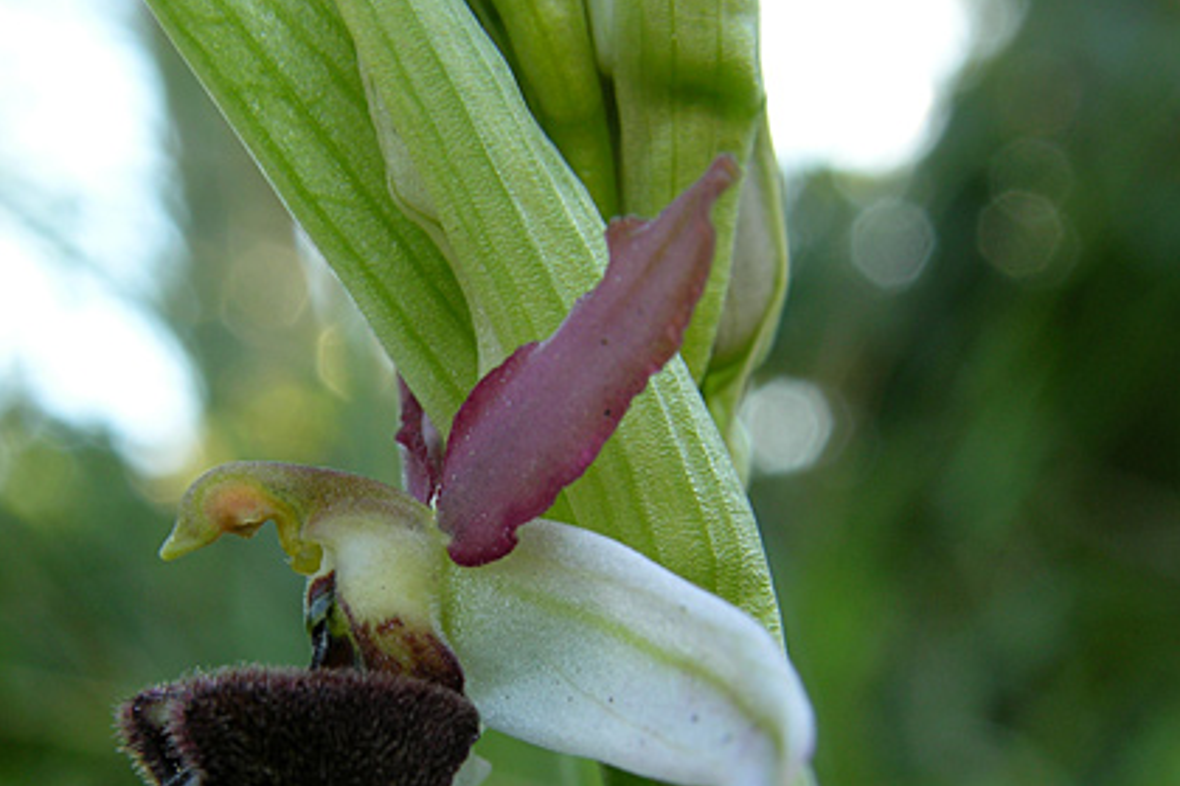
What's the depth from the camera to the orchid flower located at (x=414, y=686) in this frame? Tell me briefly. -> Estimated at 4.5 cm.
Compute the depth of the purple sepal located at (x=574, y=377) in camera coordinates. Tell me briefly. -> Looks like 4.3 cm.
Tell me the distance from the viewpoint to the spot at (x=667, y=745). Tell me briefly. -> 4.2 cm, roughly.
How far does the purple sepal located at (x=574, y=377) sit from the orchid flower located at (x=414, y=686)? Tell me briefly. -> It's about 0.8 cm.
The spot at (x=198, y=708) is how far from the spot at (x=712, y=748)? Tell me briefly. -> 1.2 cm or so.
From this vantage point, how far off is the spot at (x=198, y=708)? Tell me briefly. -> It's 4.5 cm away.
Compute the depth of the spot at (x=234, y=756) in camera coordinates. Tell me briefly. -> Somewhere near 4.5 cm.
